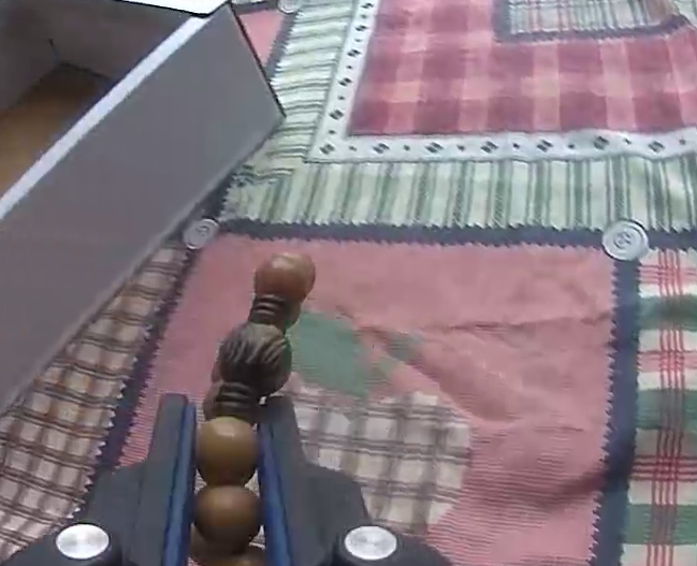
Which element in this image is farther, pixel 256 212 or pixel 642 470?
pixel 256 212

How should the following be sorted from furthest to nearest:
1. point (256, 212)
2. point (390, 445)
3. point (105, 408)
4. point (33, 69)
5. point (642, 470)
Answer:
point (33, 69) > point (256, 212) > point (105, 408) > point (390, 445) > point (642, 470)

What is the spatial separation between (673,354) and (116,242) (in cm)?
31.0

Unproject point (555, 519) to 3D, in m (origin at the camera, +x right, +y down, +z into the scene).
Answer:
(0.088, 0.096, 0.251)

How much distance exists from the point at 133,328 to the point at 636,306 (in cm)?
27.3

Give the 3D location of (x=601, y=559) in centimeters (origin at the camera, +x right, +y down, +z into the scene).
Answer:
(10.5, 11.0, 23.6)

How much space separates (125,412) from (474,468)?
0.613 ft

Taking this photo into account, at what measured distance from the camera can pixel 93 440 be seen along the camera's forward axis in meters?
0.33

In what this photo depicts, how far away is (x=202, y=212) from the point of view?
0.41 m

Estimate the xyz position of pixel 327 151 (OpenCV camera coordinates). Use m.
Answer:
(-0.013, -0.082, 0.410)

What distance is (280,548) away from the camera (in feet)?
0.27

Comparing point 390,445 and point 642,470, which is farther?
point 390,445

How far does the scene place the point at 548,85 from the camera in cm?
38.8

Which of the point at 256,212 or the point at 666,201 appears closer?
the point at 666,201

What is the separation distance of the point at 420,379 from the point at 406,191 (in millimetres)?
118

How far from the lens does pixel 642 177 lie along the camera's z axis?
329 millimetres

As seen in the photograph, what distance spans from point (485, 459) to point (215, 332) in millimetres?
162

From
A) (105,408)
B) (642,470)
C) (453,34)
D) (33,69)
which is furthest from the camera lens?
(33,69)

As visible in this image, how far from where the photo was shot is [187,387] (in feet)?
1.11

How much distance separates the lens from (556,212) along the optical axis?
0.34 meters

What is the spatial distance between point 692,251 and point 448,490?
166 mm

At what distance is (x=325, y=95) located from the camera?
44.1 centimetres

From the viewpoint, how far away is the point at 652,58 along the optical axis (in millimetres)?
374
